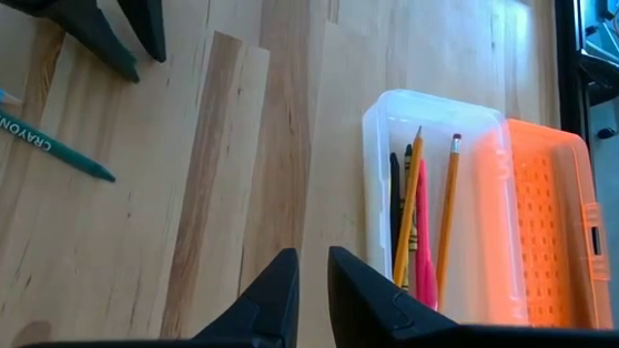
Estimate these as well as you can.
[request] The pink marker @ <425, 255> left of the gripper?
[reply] no
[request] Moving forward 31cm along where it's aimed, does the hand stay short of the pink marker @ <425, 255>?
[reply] no
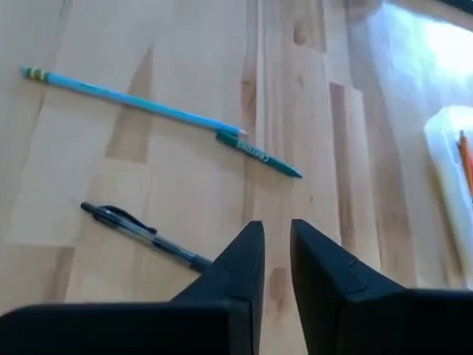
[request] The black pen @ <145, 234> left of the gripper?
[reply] yes
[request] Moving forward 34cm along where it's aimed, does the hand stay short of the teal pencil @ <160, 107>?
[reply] no
